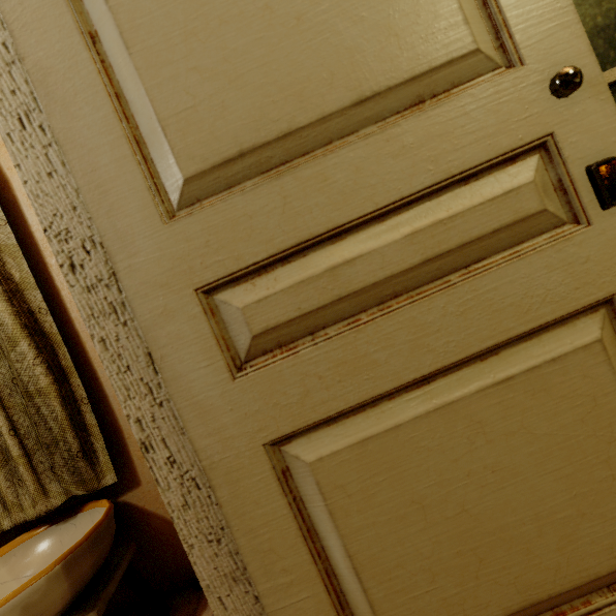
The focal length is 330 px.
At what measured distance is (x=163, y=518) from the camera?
1559 mm

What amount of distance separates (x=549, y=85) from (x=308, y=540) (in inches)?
43.3

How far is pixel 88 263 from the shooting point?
735mm

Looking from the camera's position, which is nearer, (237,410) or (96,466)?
(237,410)

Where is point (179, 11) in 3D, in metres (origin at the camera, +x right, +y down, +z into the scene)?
(-0.27, -0.63, 0.71)

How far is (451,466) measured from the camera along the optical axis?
71 cm

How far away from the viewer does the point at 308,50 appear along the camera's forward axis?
71 cm

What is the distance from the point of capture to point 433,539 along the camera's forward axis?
0.71 m

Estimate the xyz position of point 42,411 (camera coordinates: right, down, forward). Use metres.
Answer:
(-1.16, 0.46, 1.41)

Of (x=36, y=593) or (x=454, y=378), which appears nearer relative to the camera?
(x=454, y=378)

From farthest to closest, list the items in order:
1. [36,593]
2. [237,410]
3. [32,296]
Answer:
[32,296] → [36,593] → [237,410]

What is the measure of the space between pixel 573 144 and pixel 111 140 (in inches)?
38.6

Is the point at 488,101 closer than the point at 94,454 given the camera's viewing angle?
Yes

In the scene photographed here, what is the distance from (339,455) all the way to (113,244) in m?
0.67

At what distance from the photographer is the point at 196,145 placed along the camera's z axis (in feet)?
2.32

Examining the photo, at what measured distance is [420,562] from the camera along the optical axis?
0.71 meters

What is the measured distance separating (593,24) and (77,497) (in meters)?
3.39

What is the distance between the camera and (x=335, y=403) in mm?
710

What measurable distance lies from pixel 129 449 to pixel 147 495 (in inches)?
9.5

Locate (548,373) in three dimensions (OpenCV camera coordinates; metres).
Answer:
(0.51, 0.14, 0.72)

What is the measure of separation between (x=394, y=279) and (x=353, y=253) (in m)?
0.10

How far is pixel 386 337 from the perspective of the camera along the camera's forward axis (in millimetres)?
712

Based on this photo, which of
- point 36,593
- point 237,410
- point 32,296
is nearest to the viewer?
point 237,410
